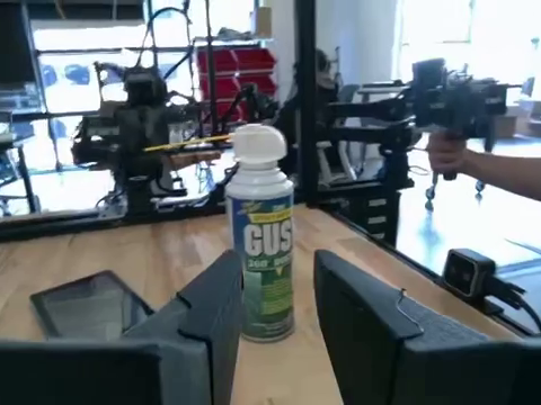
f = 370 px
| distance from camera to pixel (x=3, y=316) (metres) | 0.431 |
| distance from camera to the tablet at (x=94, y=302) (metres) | 0.456 |
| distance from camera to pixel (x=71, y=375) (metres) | 0.033 |
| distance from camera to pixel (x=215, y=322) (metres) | 0.062 |
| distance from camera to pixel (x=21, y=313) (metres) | 0.438 |
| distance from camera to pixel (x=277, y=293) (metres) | 0.353 |
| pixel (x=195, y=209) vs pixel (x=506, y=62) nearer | pixel (x=195, y=209) |
